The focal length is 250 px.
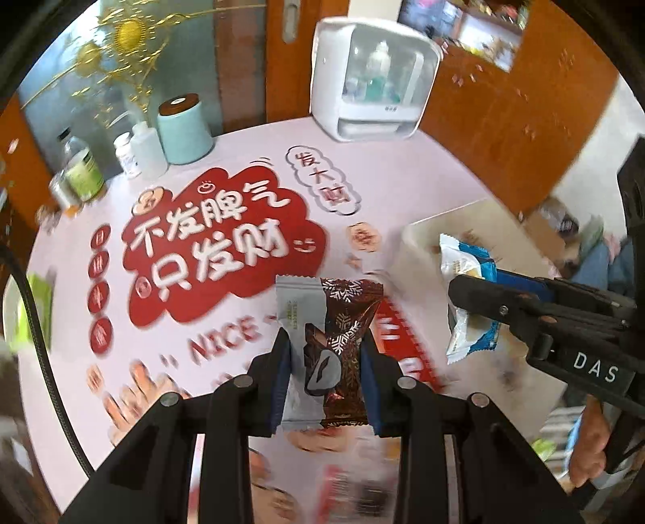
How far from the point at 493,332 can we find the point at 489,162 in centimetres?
191.9

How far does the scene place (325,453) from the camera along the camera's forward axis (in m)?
0.224

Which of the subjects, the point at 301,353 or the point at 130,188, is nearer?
the point at 301,353

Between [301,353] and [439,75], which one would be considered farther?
[439,75]

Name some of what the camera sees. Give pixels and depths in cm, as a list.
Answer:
- brown-and-grey snack packet [323, 355]: 10.9 cm
- table [403, 169]: 48.4 cm

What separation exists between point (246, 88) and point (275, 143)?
0.185 meters

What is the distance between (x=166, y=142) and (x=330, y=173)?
1.119 feet

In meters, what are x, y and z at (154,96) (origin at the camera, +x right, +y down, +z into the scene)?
(-0.366, -0.390, 0.345)

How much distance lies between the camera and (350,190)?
426mm

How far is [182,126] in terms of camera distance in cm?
35.8

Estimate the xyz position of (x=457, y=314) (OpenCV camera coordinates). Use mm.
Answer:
(78, 24, 126)

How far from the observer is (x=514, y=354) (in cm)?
26.8

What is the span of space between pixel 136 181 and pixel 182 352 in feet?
1.317

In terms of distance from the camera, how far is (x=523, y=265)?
33.0 cm

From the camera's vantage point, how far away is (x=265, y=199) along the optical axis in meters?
0.396

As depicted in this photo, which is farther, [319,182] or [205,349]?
[319,182]

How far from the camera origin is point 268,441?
22.4cm

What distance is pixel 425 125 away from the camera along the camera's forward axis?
69.59 inches
